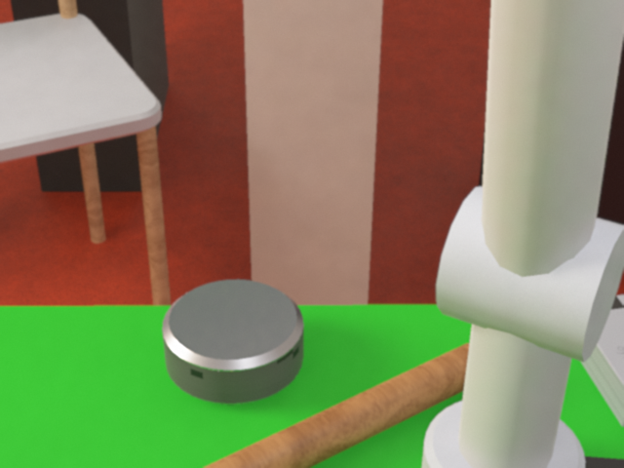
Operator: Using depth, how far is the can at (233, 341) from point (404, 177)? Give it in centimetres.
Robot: 163.2
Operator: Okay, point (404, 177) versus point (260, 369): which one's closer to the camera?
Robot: point (260, 369)
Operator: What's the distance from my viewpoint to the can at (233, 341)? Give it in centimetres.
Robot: 59.9
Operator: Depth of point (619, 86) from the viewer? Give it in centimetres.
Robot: 177.7
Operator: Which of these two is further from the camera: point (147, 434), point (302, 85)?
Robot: point (302, 85)
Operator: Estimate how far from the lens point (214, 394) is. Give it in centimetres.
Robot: 59.6
